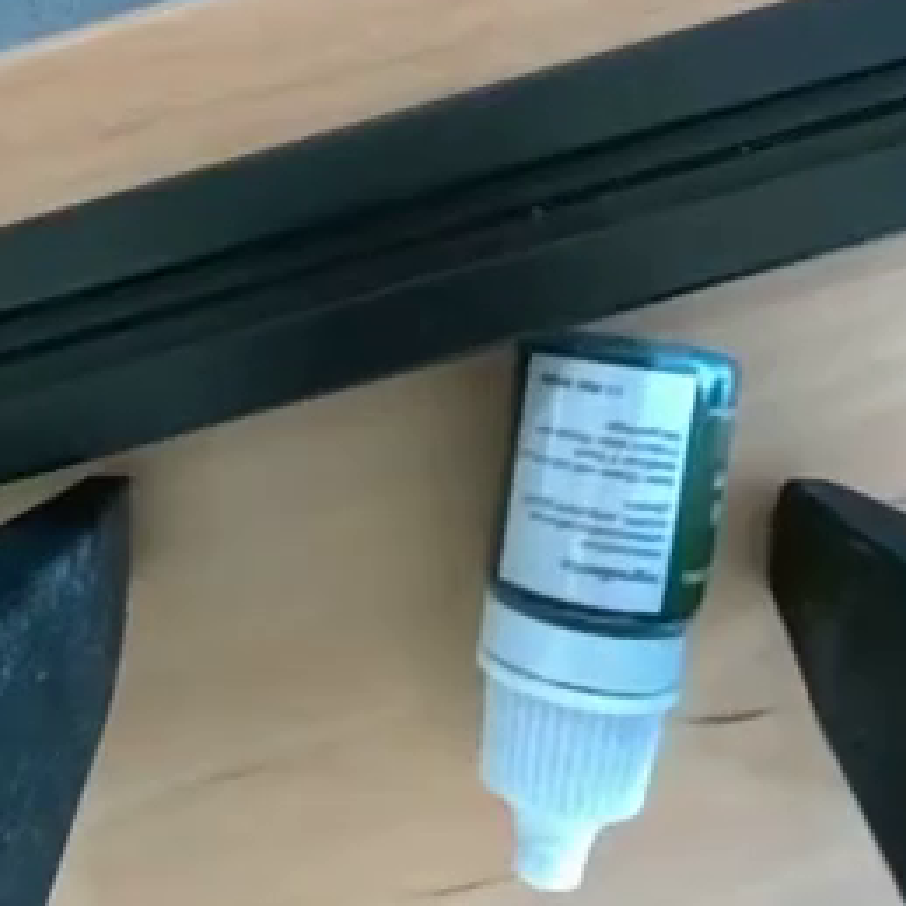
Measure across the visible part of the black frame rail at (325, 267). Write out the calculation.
Physical size ≈ 1.8 cm
Opposite edges: (291, 147), (358, 379)
Apparent size = √((358 − 291)² + (379 − 147)²) = 241 px
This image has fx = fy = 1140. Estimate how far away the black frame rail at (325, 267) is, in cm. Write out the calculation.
Distance = focal length × physical size / apparent size = 1140 × 1.8 / 241 = 8.5 cm
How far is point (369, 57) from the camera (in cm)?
9.6
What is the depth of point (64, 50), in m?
0.097
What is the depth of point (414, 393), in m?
0.098
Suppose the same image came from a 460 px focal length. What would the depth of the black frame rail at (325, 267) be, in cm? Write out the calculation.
Distance = focal length × physical size / apparent size = 460 × 1.8 / 241 = 3.4 cm
